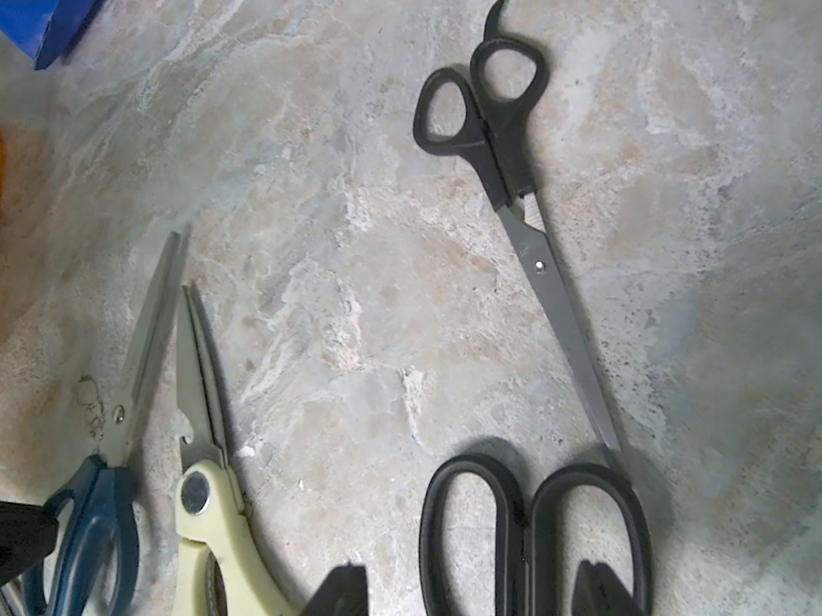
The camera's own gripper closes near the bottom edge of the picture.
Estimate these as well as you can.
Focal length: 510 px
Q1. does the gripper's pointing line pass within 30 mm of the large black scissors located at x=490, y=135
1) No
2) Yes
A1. 1

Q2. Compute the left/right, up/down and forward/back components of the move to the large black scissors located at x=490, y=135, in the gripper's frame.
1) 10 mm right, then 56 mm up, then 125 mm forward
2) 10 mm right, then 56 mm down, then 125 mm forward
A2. 1

